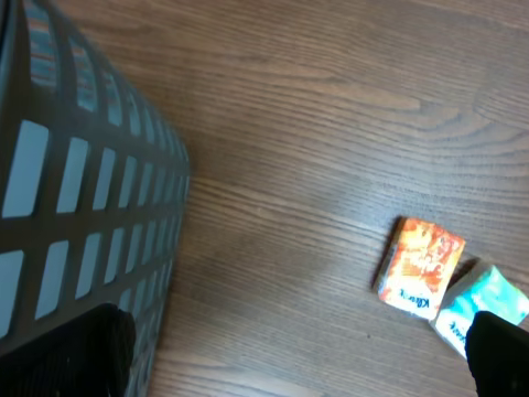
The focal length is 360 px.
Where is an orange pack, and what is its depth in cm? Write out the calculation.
Location: (421, 259)
Endpoints: (401, 309), (435, 224)
Size in pixels = sqrt((435 - 401)**2 + (309 - 224)**2) = 92 px
Physical size ~ 7.8 cm
Depth = focal length * physical size / size in pixels = 360 * 7.8 / 92 = 30.5 cm
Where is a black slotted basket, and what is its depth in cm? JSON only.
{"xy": [66, 154], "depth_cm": 11.8}
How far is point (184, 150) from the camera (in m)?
0.317
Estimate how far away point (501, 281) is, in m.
0.295
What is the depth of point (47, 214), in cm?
11.2
